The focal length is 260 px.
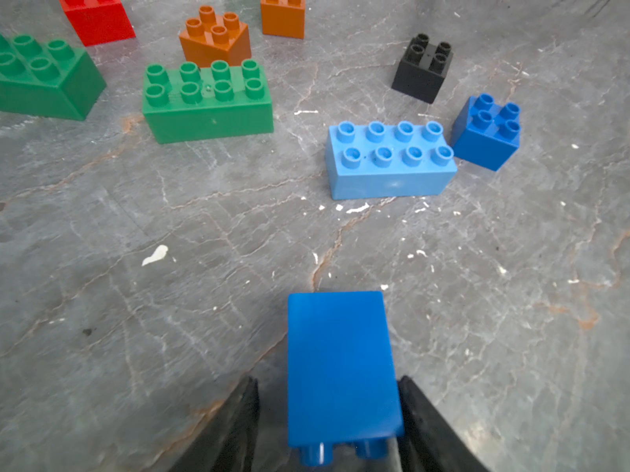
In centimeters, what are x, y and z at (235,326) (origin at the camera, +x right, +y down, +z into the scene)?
(-3.3, 3.5, 10.9)

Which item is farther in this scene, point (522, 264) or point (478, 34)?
point (478, 34)

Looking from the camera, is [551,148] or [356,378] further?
[551,148]

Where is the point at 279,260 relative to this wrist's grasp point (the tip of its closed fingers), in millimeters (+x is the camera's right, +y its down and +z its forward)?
(-20, -41, 29)

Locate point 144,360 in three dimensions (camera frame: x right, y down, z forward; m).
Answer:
(-0.064, 0.044, 0.101)

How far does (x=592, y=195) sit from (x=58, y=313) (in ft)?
0.939

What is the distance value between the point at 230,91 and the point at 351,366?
0.438ft

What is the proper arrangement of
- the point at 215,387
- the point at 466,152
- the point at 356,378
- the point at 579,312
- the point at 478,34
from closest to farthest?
the point at 356,378, the point at 215,387, the point at 579,312, the point at 466,152, the point at 478,34

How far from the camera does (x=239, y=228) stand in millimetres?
130

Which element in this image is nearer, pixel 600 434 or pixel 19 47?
pixel 600 434

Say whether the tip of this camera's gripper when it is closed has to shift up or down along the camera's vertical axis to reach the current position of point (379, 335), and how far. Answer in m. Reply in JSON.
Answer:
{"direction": "up", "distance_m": 0.022}

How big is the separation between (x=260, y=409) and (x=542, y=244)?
0.530 ft

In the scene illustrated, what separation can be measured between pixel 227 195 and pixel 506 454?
15.8 centimetres

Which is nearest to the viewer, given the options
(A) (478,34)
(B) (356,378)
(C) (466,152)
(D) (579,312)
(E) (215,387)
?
(B) (356,378)

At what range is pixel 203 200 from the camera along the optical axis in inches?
5.31

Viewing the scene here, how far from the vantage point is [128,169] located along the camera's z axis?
14.0cm

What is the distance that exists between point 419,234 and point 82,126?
0.627 feet

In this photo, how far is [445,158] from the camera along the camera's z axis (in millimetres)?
129

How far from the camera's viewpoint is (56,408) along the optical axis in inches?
3.66

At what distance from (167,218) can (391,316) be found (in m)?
0.113

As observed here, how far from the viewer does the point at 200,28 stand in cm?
16.3

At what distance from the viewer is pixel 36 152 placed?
0.139 meters

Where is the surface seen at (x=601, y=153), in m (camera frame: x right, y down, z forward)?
(0.203, -0.055, 0.180)

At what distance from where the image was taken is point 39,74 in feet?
0.436

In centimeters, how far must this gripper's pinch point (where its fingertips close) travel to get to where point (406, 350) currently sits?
3.9

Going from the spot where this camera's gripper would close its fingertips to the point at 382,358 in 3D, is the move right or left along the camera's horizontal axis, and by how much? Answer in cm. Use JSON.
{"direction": "right", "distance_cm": 1.7}

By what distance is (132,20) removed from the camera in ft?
0.648
